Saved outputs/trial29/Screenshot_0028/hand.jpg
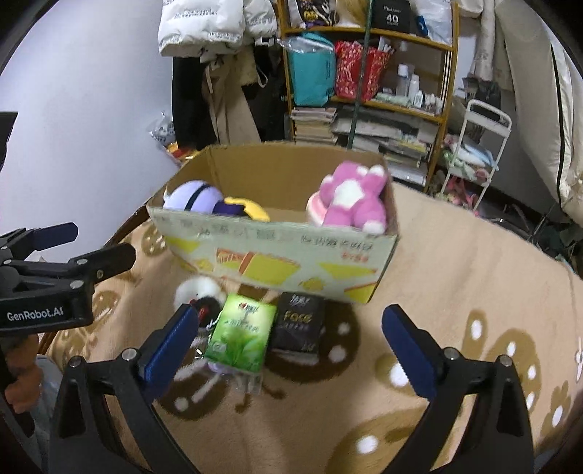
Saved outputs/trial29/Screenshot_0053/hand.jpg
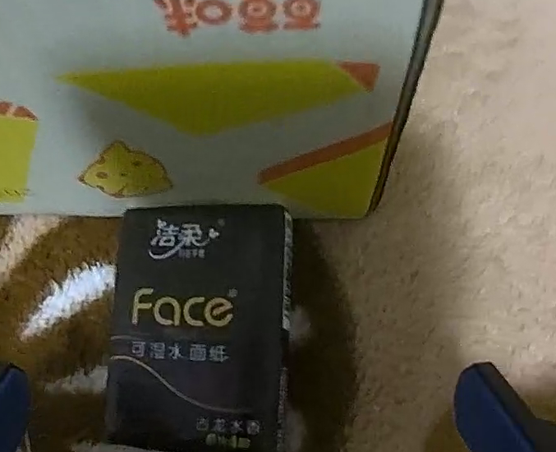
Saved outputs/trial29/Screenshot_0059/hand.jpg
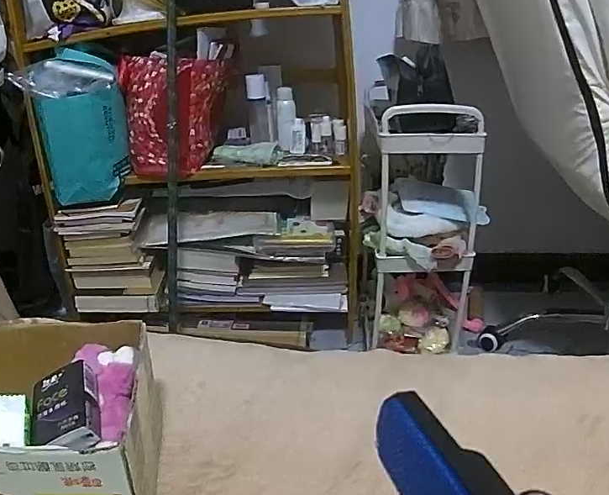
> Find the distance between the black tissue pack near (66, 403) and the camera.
About 28.8 cm.
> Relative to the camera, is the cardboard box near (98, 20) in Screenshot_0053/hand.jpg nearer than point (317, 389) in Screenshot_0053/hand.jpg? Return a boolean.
True
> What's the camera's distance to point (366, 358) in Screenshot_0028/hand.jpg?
Point (366, 358) in Screenshot_0028/hand.jpg sits about 20.1 cm away.
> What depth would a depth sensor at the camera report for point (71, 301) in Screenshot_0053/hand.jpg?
It's roughly 14.6 cm from the lens.
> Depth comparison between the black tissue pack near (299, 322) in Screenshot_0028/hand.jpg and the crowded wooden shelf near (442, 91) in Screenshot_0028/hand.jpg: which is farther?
I think the crowded wooden shelf.
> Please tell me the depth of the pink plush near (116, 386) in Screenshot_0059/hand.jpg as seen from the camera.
32.9 cm, roughly.
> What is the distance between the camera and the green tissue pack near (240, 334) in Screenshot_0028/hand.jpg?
Roughly 19.6 cm.
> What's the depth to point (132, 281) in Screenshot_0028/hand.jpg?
Its depth is about 29.8 cm.
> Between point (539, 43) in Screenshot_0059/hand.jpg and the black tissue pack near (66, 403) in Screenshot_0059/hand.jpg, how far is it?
Roughly 81.2 cm.
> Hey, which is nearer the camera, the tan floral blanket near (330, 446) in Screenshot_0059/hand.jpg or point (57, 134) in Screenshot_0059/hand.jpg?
Going with the tan floral blanket near (330, 446) in Screenshot_0059/hand.jpg.
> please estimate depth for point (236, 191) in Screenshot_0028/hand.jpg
33.8 cm from the camera.
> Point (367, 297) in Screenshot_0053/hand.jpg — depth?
Around 14.1 cm.
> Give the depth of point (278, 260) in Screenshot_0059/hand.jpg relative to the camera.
Estimated at 117.7 cm.
